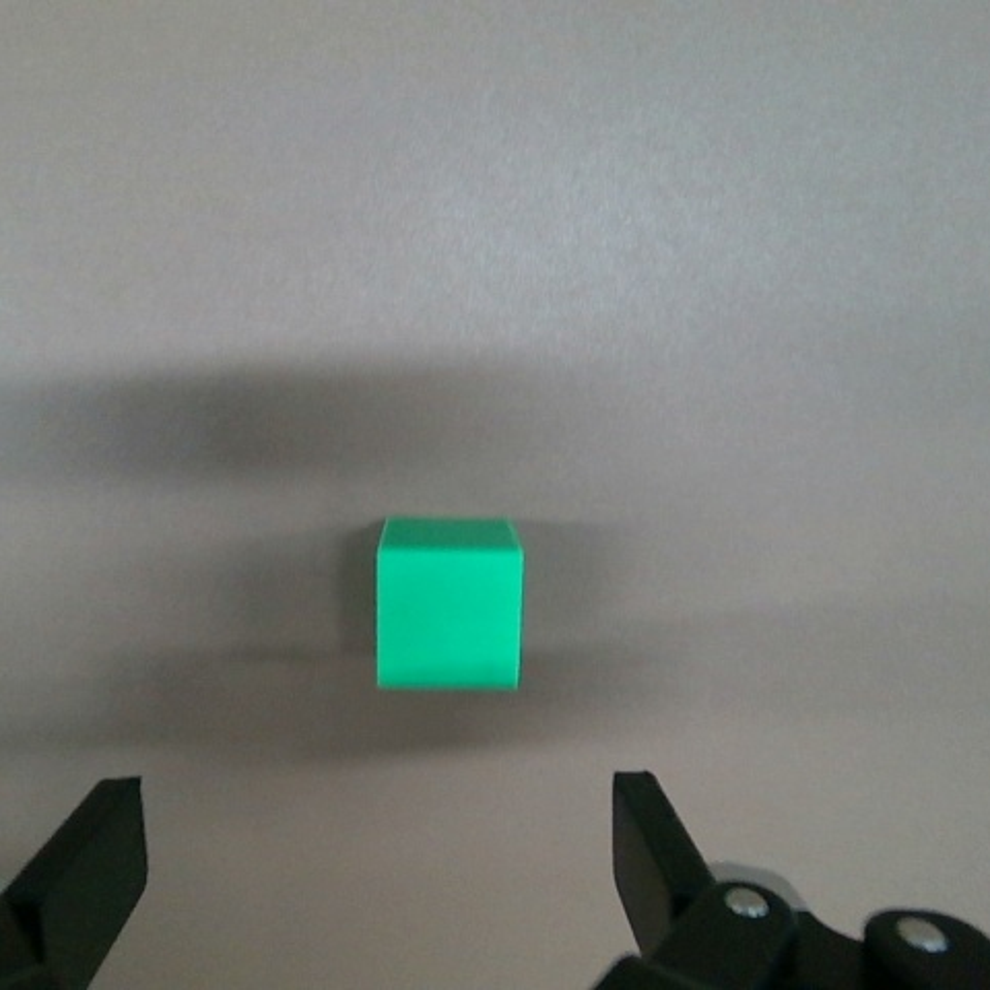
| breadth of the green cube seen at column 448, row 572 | 3 cm |
